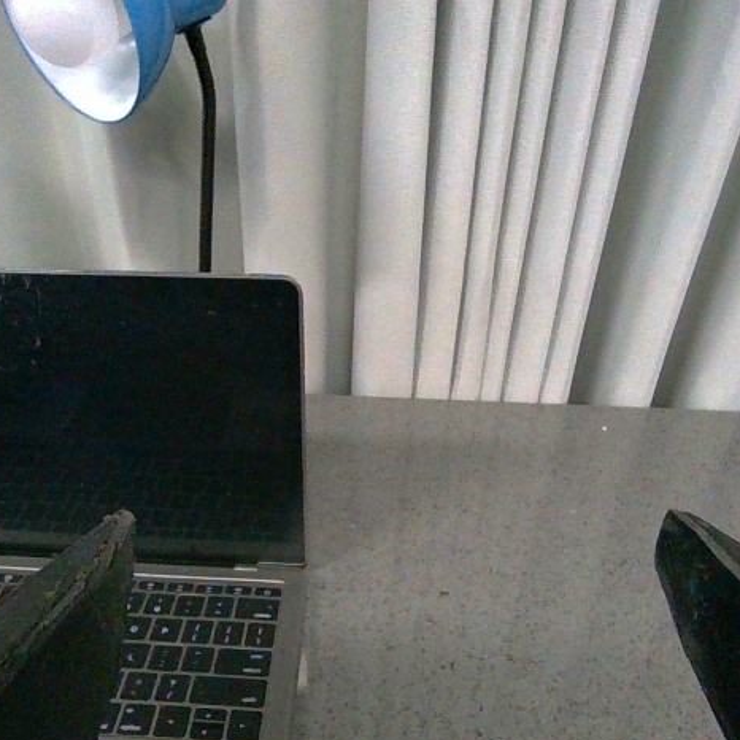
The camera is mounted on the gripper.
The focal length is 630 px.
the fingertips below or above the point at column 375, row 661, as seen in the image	above
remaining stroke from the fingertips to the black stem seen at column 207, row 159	16 inches
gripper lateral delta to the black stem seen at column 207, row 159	left by 4 inches
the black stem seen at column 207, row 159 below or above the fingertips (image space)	above
